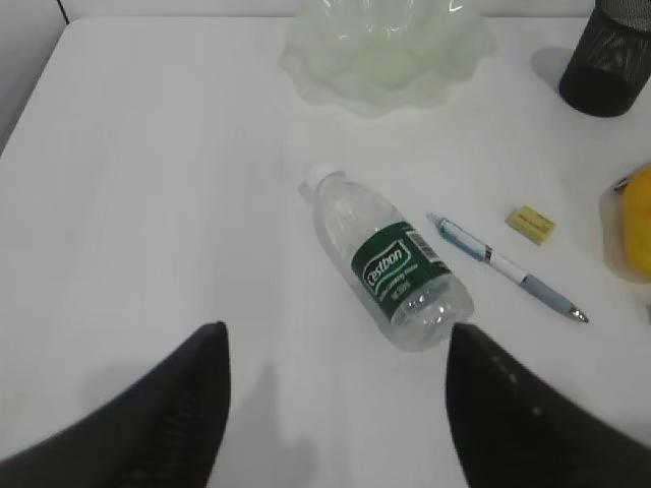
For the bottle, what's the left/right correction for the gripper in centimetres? right 6.2 cm
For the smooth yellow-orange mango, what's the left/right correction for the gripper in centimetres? right 26.0 cm
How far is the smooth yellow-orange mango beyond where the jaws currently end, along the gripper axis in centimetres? approx. 31.0 cm
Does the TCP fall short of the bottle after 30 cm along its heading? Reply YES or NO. NO
